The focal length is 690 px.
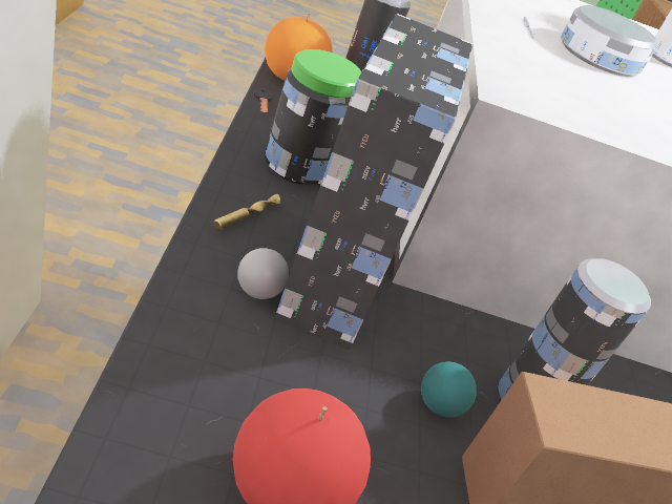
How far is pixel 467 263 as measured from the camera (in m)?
0.591

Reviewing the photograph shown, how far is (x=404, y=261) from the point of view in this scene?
599mm

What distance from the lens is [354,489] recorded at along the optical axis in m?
0.379

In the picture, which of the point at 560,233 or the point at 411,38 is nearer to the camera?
the point at 411,38

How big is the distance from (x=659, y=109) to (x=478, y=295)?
0.230 metres

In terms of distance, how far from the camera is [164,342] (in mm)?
485

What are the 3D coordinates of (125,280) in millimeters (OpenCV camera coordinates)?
(-426, 58, 1402)

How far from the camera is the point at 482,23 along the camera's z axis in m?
0.651

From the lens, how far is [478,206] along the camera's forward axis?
557mm

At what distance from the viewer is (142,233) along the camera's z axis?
60.06 inches

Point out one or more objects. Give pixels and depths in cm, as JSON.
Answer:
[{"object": "key", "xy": [263, 99], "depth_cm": 79.7}, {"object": "can", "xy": [608, 41], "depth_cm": 63.3}, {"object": "box", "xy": [375, 177], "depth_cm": 44.4}]

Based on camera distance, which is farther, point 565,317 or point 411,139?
point 565,317

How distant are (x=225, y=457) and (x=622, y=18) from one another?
56.1 cm

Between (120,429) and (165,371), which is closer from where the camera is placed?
(120,429)

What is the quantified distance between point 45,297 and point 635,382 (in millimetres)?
1071

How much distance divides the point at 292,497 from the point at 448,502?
0.137 meters

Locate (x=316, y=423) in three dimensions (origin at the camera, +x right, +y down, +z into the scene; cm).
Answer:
(-1.1, 9.4, 37.8)

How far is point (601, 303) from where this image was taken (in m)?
0.452
